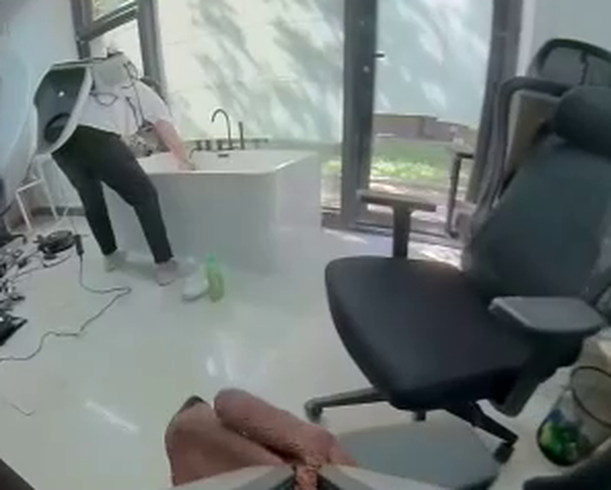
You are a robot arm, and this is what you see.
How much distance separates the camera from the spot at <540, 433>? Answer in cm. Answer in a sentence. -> Relative to the camera, the spot at <540, 433> sits at a depth of 79.0cm.
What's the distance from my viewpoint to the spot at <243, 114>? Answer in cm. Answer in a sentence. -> Along the camera's viewing axis, the spot at <243, 114> is 234.5cm out.
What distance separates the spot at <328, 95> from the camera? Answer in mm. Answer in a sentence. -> The depth of the spot at <328, 95> is 2092mm.
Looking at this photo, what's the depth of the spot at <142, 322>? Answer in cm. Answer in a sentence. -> The spot at <142, 322> sits 137.6cm from the camera.
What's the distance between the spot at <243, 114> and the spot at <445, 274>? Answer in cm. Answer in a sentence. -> The actual distance between the spot at <243, 114> and the spot at <445, 274> is close to 203.0cm.
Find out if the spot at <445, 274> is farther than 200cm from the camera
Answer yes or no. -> No
